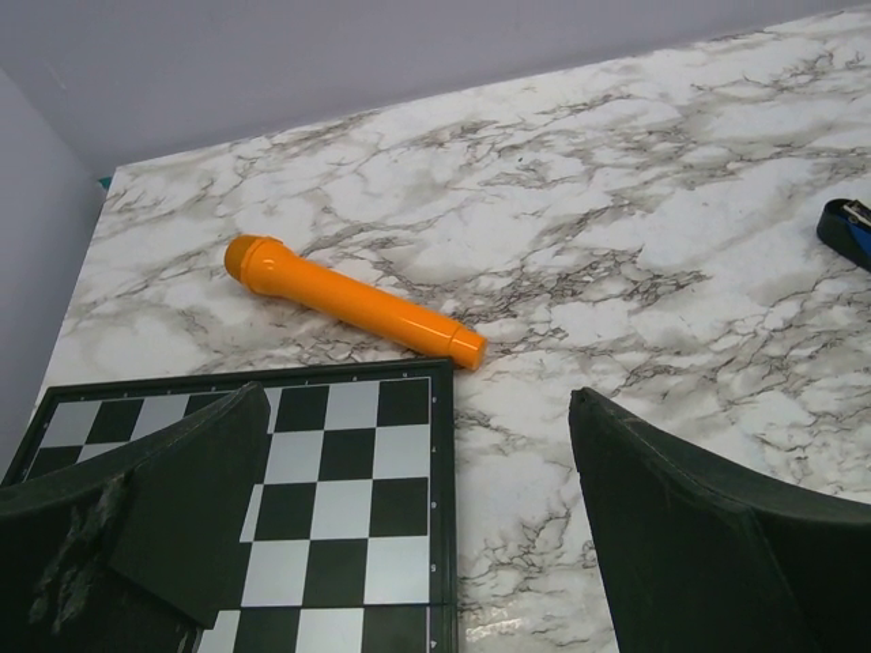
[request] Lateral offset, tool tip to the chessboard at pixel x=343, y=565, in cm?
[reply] Left: 4.8 centimeters.
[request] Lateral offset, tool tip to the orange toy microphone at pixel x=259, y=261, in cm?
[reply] Left: 13.8 centimeters.
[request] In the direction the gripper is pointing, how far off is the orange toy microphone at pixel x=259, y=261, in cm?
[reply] 23.6 centimeters.
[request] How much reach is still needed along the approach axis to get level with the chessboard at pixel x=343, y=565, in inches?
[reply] 0.4 inches.
